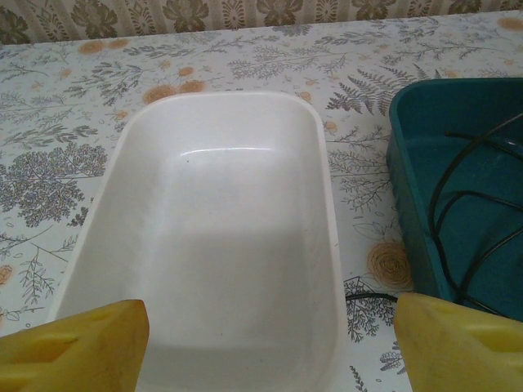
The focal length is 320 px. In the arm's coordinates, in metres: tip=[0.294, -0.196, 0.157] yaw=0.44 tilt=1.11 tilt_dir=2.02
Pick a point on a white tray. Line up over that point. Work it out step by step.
White tray: at (330, 213)
Spot straight below the gripper: (273, 382)
Offset right in the image ≈ 0.038 m
Offset up in the image ≈ 0.085 m
Image right, in the arm's axes = (cos(yaw), sin(yaw)) = (cos(0.44), sin(0.44)) = (0.905, 0.426)
Image up, in the arm's axes = (-sin(yaw), cos(yaw)) = (-0.426, 0.905)
Move = offset right · image right + offset up · image up = 0.038 · (0.905, 0.426) + 0.085 · (-0.426, 0.905) = (-0.002, 0.093) m
New position = tip + move = (0.294, -0.196) + (-0.002, 0.093) = (0.292, -0.103) m
Distance to move = √((-0.002)² + 0.093²) = 0.093 m
Lined up to begin with (within 0.02 m)? 0.093 ≥ 0.02, so no
